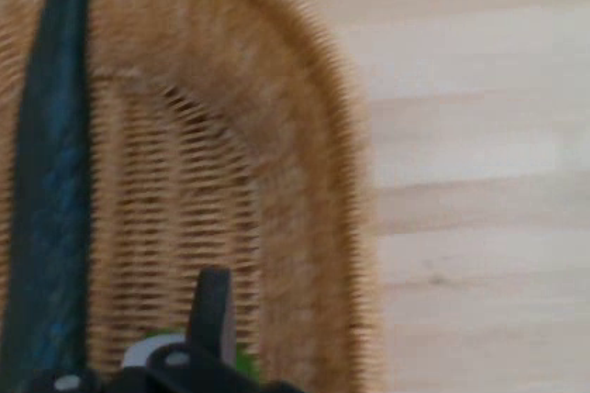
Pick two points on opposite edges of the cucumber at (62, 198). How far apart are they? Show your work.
Real span ≈ 3.2 cm
Edges: (13, 194), (92, 201)
Span in pixels = √((92 − 13)² + (201 − 194)²) = 79 px
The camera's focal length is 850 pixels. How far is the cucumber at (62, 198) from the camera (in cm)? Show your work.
Distance = focal length × real span / span in pixels = 850 × 3.2 / 79 = 34.4 cm
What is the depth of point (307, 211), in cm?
37.6
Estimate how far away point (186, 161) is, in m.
0.412
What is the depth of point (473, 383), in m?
0.383
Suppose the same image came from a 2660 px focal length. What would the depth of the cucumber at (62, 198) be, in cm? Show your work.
Distance = focal length × real span / span in pixels = 2660 × 3.2 / 79 = 107.7 cm
